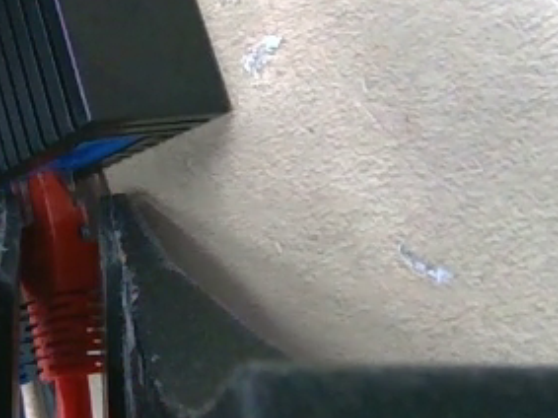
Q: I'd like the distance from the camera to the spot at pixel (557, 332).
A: approx. 11.2 centimetres
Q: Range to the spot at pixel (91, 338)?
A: approx. 13.3 centimetres
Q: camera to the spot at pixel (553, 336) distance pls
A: approx. 11.2 centimetres
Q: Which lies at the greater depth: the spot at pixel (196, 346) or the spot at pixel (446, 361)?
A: the spot at pixel (446, 361)
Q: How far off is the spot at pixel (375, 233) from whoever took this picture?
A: approx. 12.4 centimetres
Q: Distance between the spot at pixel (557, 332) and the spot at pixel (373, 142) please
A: approx. 3.1 centimetres
